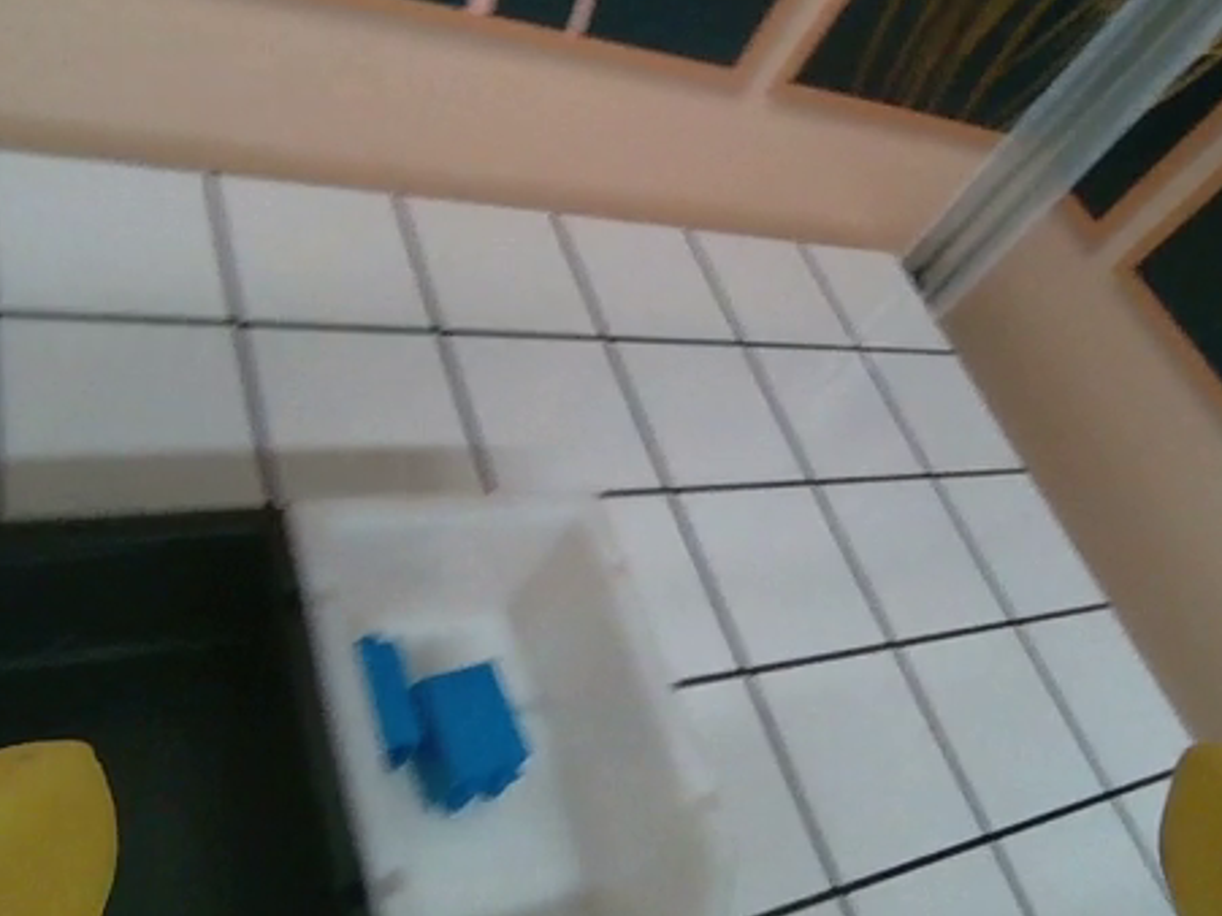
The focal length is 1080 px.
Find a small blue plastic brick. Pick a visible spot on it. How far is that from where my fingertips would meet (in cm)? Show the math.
Where the fingertips would meet: pixel (634, 797), depth ≈ 9.4 cm
Small blue plastic brick: pixel (386, 670), depth ≈ 37.9 cm
Ahead = object depth − fingertip depth = 37.9 − 9.4 = 28.5 cm
Right of the fingertips ≈ -8.3 cm
Down from the fingertips ≈ 5.9 cm
Distance = √(ahead² + right² + down²) = √(28.5² + (-8.3)² + 5.9²) = 30.3 cm
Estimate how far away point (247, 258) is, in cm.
51.1
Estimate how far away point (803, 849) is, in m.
0.453
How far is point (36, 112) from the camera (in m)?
0.485
